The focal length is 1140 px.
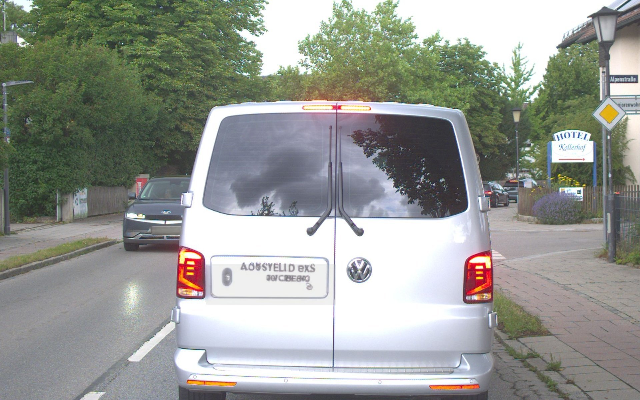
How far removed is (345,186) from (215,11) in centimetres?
4316

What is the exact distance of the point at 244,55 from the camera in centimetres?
5140

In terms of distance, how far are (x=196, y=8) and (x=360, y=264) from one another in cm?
4340

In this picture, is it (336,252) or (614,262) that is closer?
(336,252)

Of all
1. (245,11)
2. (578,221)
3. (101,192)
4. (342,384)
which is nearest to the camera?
(342,384)

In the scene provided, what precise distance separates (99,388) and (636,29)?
3812 centimetres

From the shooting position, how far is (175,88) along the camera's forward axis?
157ft

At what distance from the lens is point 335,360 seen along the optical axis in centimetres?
613

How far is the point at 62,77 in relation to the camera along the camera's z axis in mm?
35084

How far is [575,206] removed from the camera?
34065 millimetres

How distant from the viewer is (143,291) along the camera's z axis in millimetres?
15383

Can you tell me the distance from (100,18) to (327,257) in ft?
142

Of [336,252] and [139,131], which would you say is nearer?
[336,252]

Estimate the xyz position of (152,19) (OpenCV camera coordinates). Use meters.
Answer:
(-7.03, -7.45, 48.45)

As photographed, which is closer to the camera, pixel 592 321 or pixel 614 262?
pixel 592 321

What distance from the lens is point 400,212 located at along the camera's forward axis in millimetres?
6171

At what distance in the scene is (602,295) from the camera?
1387 centimetres

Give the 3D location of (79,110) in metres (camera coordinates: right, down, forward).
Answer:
(-7.29, -2.59, 34.92)

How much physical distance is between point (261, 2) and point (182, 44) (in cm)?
623

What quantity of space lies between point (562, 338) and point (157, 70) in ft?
122

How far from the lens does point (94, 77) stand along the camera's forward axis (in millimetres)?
35308

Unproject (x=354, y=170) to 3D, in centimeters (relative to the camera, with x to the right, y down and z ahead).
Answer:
(20, -14, 619)

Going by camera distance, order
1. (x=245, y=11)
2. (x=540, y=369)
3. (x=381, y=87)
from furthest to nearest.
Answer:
(x=381, y=87) > (x=245, y=11) > (x=540, y=369)
